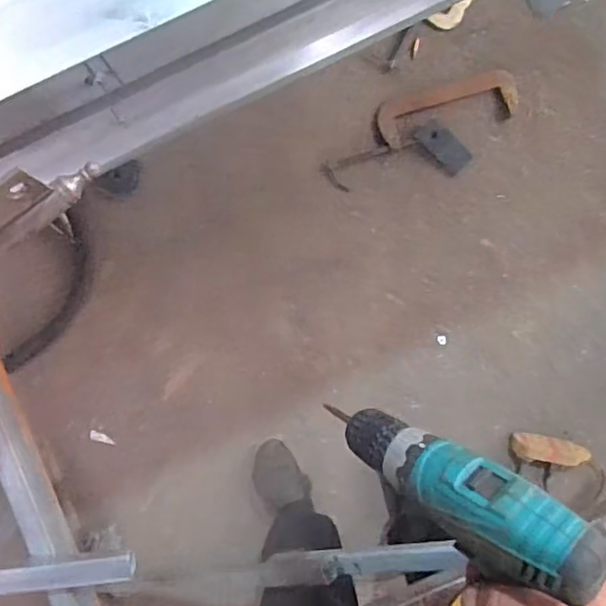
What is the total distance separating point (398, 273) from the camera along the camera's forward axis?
1.380 meters

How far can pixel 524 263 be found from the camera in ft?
4.533

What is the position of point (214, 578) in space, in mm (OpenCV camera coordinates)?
(-201, 627, 1333)

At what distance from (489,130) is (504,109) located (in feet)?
0.191

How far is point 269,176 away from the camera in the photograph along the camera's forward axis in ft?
4.464

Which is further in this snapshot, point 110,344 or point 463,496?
point 110,344

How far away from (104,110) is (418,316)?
1.049 m

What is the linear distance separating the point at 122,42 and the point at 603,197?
1.326 meters

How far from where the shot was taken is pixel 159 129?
0.486 m

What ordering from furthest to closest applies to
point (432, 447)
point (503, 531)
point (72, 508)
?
1. point (72, 508)
2. point (432, 447)
3. point (503, 531)

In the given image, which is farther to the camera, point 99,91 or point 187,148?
point 187,148

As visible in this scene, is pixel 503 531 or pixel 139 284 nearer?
pixel 503 531

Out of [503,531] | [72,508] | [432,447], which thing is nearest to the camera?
[503,531]

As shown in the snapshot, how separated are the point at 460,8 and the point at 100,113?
3.902 ft

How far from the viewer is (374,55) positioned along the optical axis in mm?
1355

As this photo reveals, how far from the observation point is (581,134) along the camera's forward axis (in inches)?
54.17

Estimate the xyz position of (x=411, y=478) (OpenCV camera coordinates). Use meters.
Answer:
(0.071, 0.115, 0.384)

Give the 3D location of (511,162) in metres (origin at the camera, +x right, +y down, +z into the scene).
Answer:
(0.491, -0.331, 1.383)

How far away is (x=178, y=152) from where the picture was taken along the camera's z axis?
1337 millimetres

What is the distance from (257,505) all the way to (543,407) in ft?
2.317

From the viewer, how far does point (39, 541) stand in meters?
0.487

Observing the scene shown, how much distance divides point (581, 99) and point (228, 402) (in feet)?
3.591

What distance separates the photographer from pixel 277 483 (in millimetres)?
1265
